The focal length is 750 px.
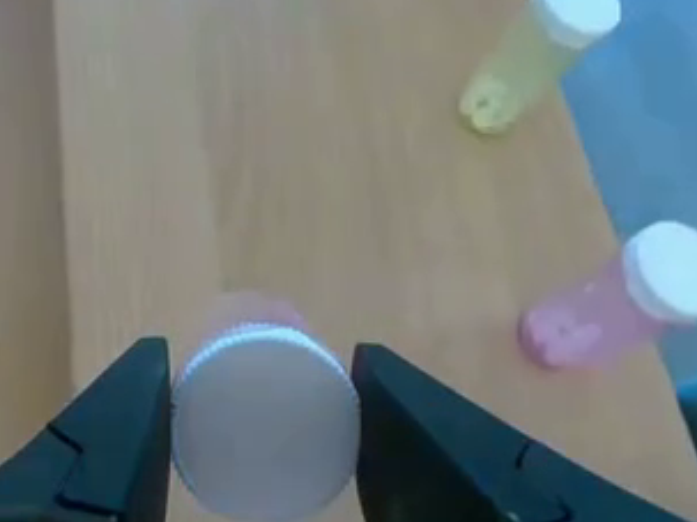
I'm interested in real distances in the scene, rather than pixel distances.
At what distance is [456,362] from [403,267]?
1.39 inches

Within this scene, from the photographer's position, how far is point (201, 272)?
0.766 ft

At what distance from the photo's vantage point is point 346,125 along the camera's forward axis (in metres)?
0.275

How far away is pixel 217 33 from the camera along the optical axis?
273 mm

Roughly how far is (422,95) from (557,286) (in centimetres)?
8.6

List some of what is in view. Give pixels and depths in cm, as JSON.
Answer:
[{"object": "white-capped pink bottle", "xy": [263, 419], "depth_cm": 10.2}]

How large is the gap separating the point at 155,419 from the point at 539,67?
0.218m

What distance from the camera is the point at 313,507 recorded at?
10.5 cm

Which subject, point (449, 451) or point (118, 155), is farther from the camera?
point (118, 155)

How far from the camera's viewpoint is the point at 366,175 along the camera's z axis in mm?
270

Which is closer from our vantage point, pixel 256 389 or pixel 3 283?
pixel 256 389

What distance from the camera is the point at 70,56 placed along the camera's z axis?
248mm

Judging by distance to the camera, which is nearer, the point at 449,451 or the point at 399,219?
the point at 449,451

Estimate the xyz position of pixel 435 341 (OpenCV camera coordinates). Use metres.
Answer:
(0.027, 0.026, 0.253)

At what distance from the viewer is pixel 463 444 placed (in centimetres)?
7.9

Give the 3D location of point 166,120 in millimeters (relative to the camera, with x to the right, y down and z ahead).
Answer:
(-63, -49, 251)

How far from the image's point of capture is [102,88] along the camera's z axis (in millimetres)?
247
